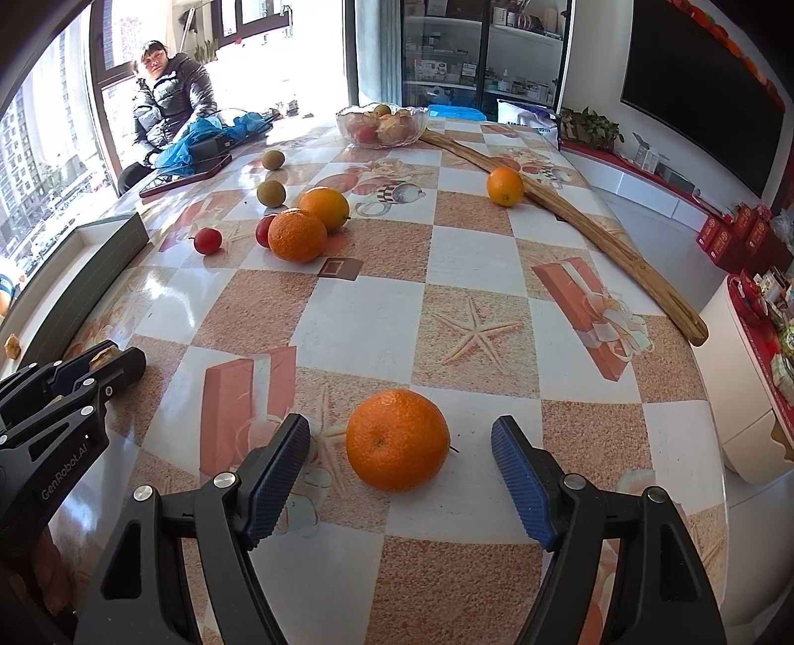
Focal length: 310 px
2 cm of clearance, enough for the orange at <398, 435>? Yes or no?
Answer:
No
Find the distance between the orange at <398, 435> and the camera. (in centimetres)
Answer:
9.3 cm
Let me know the depth of the red fruit at <263, 225>. (in centimetres)
Answer:
18.6 cm
